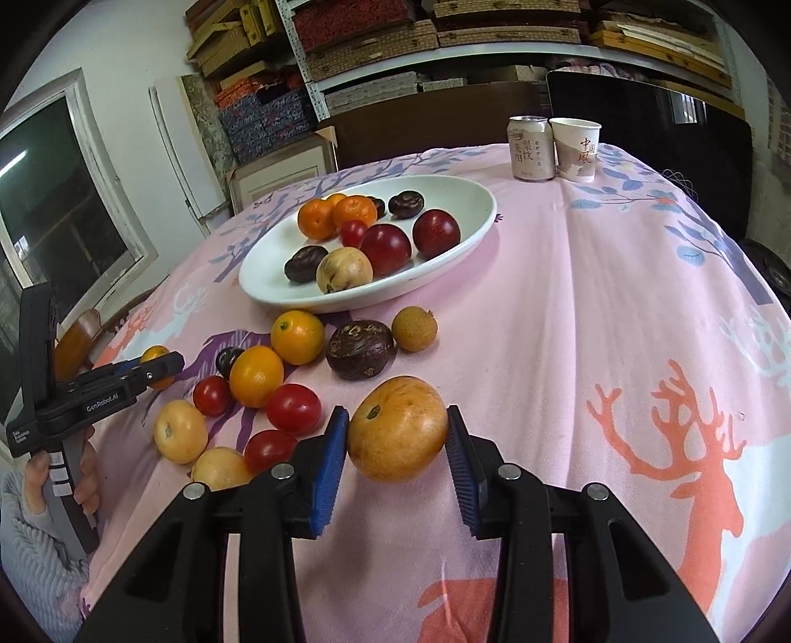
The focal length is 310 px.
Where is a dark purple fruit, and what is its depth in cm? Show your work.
Pixel: (361, 346)
Endpoints: (327, 352), (395, 346)
Size in pixels = √((395 − 327)² + (352 − 346)²) = 68 px
True size ≈ 4.0 cm
Distance = focal length × true size ÷ size in pixels = 310 × 4.0 ÷ 68 = 18.2 cm
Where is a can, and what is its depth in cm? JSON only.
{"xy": [531, 141], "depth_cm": 30.2}
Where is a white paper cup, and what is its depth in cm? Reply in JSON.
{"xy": [575, 137], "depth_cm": 26.9}
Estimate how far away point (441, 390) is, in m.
0.161
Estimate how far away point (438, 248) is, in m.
0.222
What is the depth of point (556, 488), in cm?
7.1
